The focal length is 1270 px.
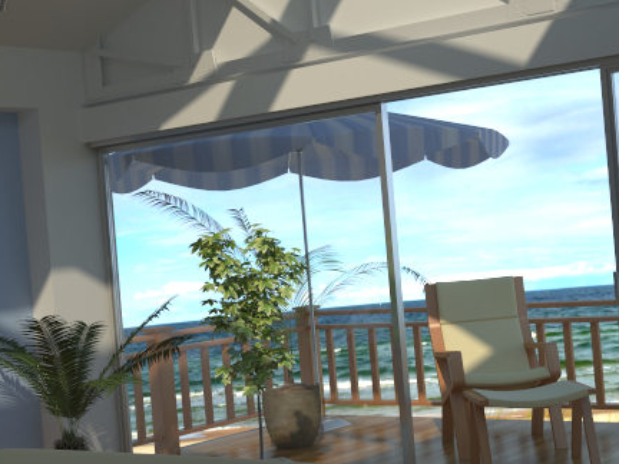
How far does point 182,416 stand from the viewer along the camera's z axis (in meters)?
7.49

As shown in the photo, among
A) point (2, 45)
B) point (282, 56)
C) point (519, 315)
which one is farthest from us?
point (519, 315)

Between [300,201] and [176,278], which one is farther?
[176,278]

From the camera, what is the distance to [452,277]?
12669 mm

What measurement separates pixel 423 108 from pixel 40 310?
6.01 m

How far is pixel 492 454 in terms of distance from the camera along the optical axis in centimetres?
720

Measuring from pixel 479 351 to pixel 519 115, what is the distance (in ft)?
17.1

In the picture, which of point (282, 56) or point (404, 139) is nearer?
point (282, 56)

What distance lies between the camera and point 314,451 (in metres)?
6.83

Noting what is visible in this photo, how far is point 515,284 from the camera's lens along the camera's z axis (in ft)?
26.1

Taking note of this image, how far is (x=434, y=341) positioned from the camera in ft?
25.6

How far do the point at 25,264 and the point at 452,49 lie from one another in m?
3.07

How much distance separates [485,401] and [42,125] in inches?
121

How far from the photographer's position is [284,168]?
6.87 m

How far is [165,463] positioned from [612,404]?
445 centimetres

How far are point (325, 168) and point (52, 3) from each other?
71.3 inches

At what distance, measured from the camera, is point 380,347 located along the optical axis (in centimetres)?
650

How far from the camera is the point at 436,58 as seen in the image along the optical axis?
603 centimetres

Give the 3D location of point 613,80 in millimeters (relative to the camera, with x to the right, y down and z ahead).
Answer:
(1339, -665, 5499)

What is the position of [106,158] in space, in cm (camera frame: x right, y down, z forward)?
(-122, -45, 782)

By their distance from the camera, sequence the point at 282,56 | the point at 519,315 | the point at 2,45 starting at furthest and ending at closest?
the point at 519,315 → the point at 2,45 → the point at 282,56

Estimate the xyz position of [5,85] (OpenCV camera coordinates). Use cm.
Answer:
(-172, -83, 739)
